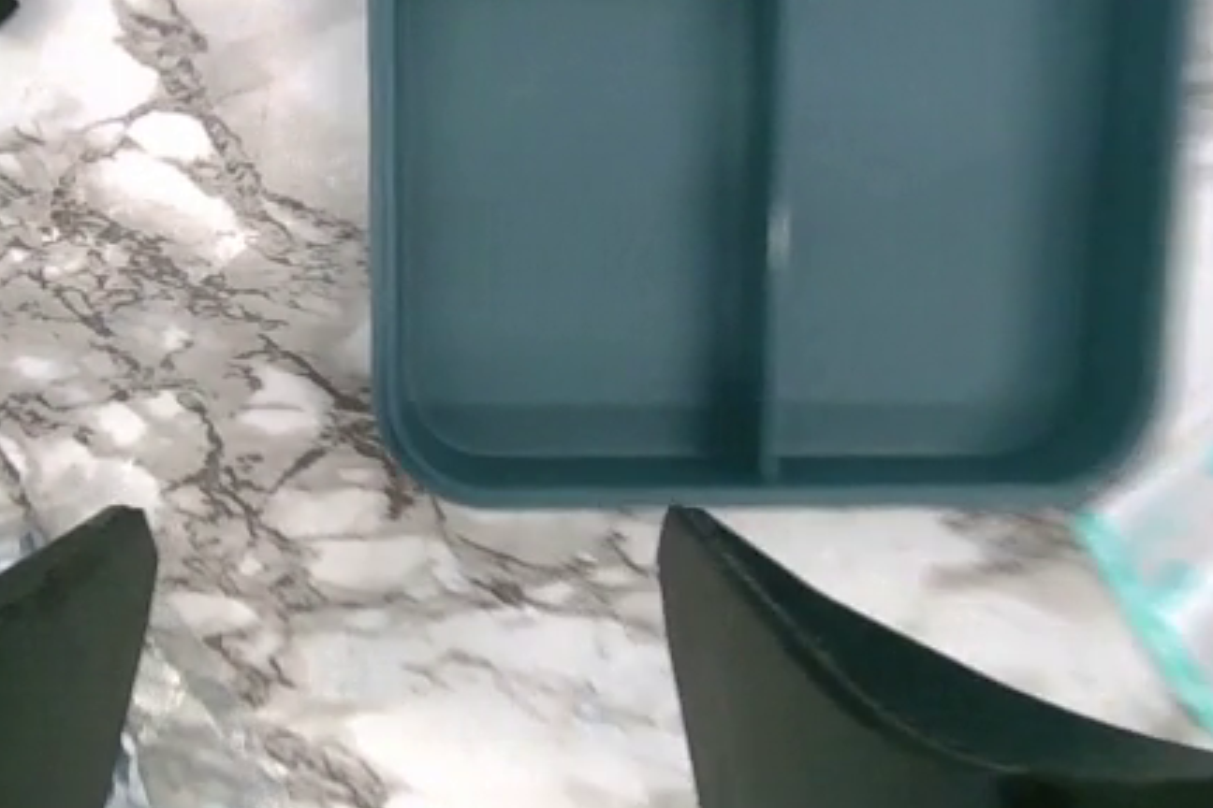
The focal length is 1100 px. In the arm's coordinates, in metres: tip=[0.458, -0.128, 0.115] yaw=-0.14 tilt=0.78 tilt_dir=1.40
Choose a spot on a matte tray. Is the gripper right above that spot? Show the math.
Matte tray: pixel (779, 12)
Where the gripper would land: (411, 454)
Error right in the image ≈ 0.075 m
Error up in the image ≈ 0.089 m
Image right, in the arm's axes = (cos(yaw), sin(yaw)) = (cos(-0.14), sin(-0.14)) = (0.990, -0.140)
Image up, in the arm's axes = (-sin(yaw), cos(yaw)) = (0.140, 0.990)
Move = error right × image right + error up × image up = 0.075 × (0.990, -0.140) + 0.089 × (0.140, 0.990) = (0.087, 0.078) m
Target = tip + move = (0.458, -0.128) + (0.087, 0.078) = (0.545, -0.050) m
Length of the move = √(0.087² + 0.078²) = 0.117 m
Lined up (within 0.02 m)? 0.117 ≥ 0.02, so no
